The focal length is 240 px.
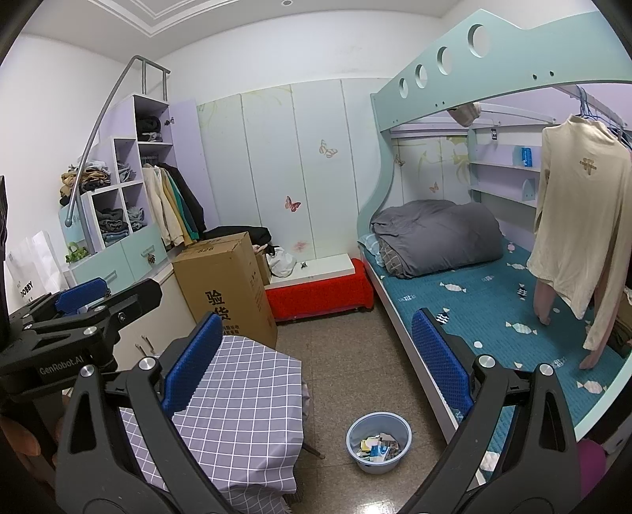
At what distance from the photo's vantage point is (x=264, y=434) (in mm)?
391

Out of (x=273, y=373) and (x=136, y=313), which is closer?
(x=136, y=313)

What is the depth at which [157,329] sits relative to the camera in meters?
1.022

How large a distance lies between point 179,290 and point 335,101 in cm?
175.3

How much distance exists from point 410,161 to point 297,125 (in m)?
0.961

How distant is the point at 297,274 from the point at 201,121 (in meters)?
1.471

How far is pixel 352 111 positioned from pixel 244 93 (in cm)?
87.7

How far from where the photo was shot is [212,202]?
1.810m

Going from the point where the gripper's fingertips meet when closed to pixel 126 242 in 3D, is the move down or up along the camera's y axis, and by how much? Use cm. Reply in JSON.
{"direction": "up", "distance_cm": 4.0}

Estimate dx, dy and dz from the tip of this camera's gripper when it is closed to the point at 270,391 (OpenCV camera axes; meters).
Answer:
(-0.116, 0.326, 0.381)

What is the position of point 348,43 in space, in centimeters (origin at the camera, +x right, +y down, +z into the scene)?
(25.4, -167.1, 151.5)

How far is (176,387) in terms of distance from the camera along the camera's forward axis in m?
0.067

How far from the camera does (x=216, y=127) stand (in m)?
1.676

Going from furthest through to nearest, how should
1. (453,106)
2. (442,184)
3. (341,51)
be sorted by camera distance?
1. (442,184)
2. (341,51)
3. (453,106)

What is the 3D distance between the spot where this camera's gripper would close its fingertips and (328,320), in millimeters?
1817

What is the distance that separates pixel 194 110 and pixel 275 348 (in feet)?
6.388

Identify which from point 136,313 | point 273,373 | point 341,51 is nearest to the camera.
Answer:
point 136,313

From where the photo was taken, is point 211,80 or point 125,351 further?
point 211,80

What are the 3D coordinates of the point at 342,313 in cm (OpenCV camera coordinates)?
(20.0, 56.4, 190.5)

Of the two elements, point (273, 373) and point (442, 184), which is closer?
point (273, 373)

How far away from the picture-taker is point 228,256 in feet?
4.117

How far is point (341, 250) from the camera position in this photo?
2065 mm

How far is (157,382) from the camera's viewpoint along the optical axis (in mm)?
64

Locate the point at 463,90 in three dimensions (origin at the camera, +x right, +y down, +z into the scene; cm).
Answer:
(51.9, -54.6, 62.5)

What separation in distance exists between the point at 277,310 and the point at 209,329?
176.4 centimetres

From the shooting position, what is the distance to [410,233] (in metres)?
1.456

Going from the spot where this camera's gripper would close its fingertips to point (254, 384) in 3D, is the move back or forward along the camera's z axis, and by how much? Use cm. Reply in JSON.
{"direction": "forward", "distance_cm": 40.7}
